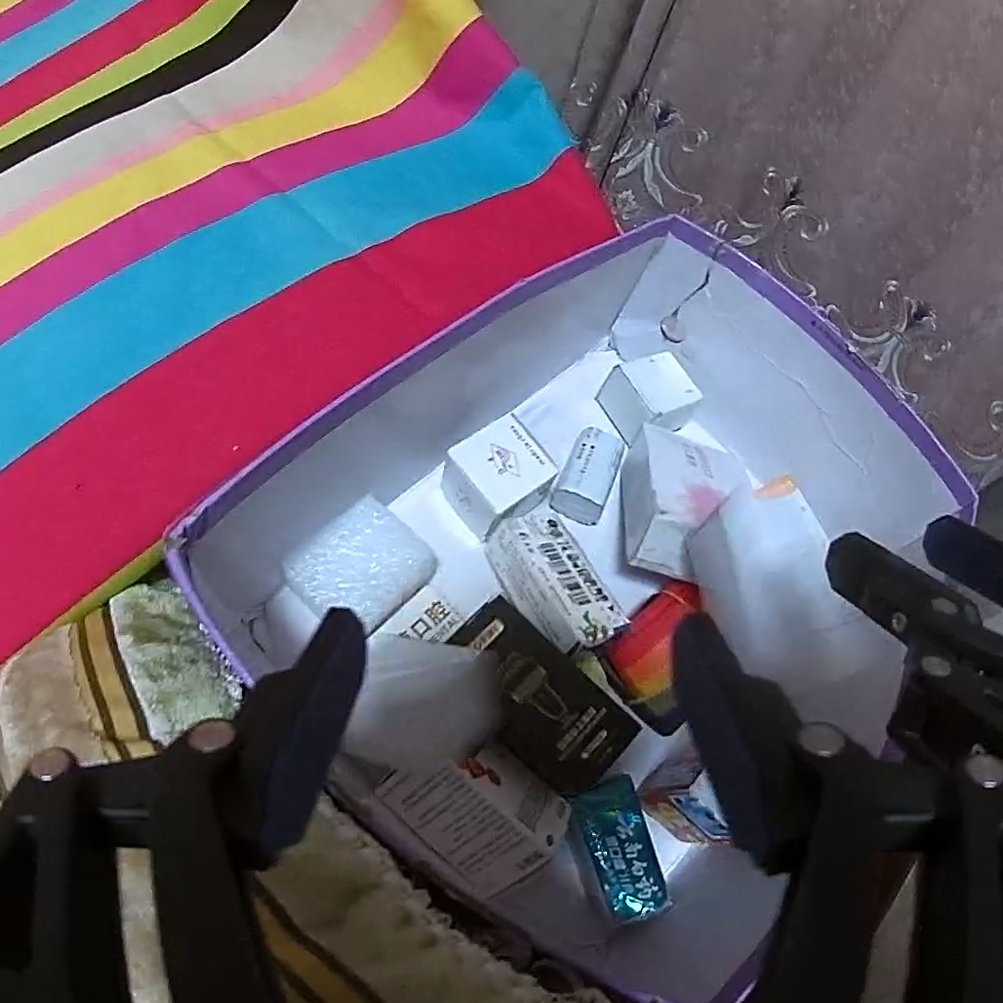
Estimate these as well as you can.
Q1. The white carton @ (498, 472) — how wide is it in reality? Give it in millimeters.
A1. It's about 54 millimeters across.

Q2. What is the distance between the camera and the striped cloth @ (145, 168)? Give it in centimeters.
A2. 26.6 centimeters, roughly.

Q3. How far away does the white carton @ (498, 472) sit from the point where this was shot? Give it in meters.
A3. The white carton @ (498, 472) sits about 0.299 meters away.

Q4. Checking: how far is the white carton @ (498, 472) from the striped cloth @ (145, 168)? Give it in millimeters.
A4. roughly 272 millimeters

